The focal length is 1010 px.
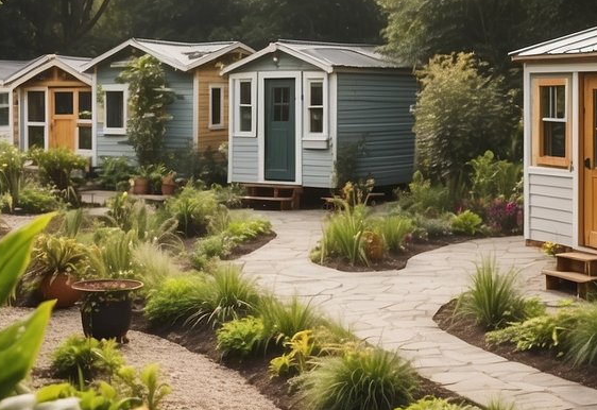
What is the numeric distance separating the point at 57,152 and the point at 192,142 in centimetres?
357

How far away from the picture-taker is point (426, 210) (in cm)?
1556

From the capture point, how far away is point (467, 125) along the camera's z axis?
16389 mm

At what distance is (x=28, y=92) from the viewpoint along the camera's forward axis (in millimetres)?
24936

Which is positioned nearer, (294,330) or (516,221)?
(294,330)

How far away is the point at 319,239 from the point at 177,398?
6841mm

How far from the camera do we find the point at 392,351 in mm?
7404

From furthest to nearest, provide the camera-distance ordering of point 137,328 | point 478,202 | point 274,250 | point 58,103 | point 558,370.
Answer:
point 58,103
point 478,202
point 274,250
point 137,328
point 558,370

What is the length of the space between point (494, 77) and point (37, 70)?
439 inches

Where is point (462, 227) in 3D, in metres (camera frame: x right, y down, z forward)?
(2.31, 0.32, 14.27)

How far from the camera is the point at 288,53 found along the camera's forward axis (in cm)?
1899

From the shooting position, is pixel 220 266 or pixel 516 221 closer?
pixel 220 266

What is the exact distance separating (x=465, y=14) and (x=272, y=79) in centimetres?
393

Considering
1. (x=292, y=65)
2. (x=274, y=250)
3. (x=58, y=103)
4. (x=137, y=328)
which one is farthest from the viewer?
(x=58, y=103)

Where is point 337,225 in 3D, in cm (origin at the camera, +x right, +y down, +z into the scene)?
(46, 24, 1200)

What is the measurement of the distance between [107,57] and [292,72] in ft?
16.6

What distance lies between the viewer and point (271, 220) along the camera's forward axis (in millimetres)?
16651

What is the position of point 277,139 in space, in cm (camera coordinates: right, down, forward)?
(-40, -127, 1941)

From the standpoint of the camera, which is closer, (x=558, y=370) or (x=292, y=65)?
(x=558, y=370)

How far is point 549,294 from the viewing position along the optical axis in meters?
9.98

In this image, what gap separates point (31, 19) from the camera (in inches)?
1501

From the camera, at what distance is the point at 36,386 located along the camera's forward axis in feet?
20.6

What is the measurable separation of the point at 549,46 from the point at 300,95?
8.50 metres
